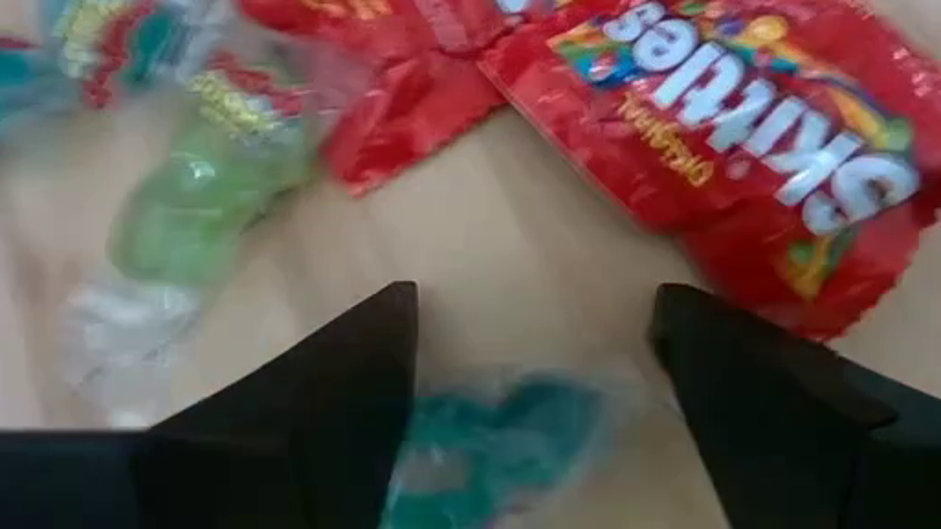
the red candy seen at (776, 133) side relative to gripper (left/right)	right
